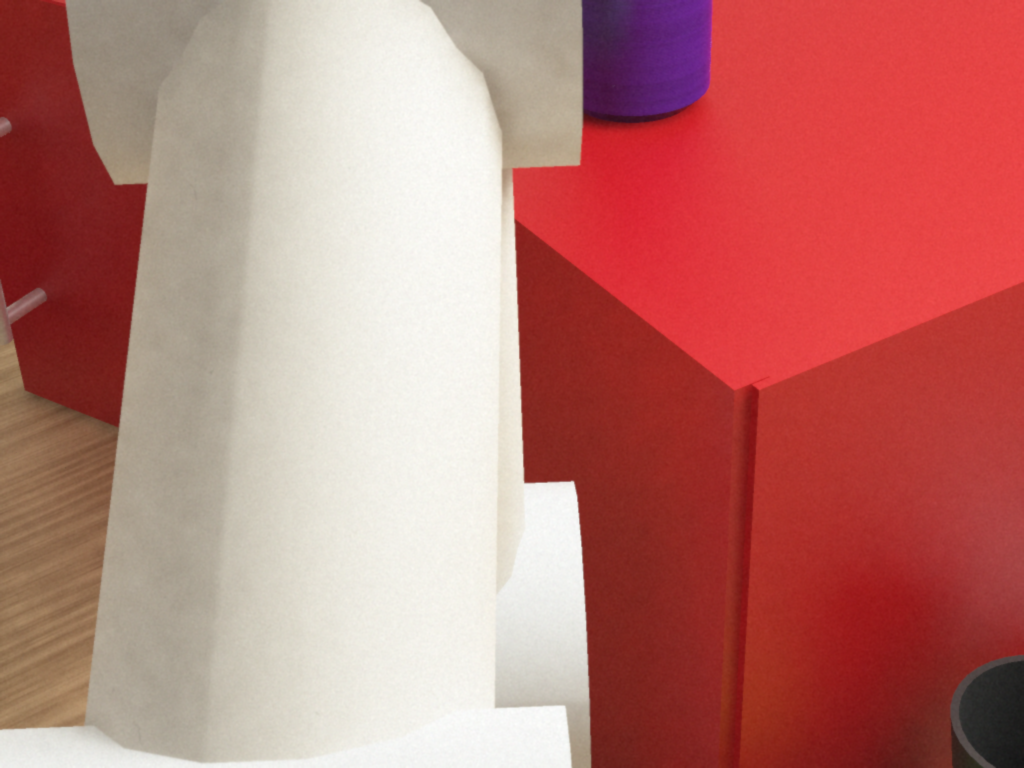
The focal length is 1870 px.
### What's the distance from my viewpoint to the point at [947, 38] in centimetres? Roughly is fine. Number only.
77

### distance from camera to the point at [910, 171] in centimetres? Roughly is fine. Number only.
68

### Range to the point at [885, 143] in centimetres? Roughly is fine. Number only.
70

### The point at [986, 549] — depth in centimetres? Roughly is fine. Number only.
69

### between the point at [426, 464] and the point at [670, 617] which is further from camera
point at [670, 617]

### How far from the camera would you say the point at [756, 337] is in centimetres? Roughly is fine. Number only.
60

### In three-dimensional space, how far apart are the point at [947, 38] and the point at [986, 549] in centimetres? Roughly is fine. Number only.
22

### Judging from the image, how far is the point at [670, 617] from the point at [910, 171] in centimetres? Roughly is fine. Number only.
18

